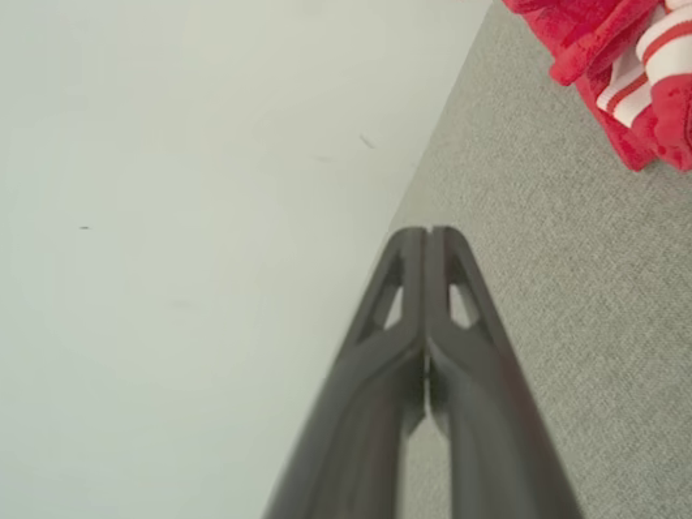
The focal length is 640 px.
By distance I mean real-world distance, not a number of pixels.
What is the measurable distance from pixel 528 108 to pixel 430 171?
13.1cm

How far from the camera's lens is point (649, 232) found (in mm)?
184

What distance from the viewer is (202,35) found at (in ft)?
1.82

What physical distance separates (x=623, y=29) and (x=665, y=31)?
0.054ft

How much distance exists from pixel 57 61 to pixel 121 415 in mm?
461

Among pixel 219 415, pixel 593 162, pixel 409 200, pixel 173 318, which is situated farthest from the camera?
pixel 219 415

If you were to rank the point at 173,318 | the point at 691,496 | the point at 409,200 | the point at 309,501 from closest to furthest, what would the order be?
the point at 309,501
the point at 691,496
the point at 409,200
the point at 173,318

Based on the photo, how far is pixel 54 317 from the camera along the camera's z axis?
2.485 ft

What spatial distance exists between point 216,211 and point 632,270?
0.53 m

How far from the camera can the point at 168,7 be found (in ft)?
1.77

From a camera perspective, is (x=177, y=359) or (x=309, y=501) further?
(x=177, y=359)

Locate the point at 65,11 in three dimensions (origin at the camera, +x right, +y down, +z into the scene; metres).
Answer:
(-0.231, -0.205, 0.544)

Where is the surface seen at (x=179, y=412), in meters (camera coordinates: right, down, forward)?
(-0.203, 0.186, 0.862)

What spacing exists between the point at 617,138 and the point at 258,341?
2.108ft

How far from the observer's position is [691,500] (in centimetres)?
15.9

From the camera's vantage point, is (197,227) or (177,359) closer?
(197,227)

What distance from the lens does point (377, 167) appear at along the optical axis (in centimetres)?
63.8

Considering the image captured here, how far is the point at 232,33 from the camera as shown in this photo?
554 mm

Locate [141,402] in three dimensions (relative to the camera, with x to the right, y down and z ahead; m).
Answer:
(-0.244, 0.169, 0.847)

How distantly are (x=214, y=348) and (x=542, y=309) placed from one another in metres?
0.61

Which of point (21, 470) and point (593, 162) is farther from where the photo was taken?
point (21, 470)

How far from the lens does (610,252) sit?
0.655 feet

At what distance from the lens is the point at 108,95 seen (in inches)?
23.31
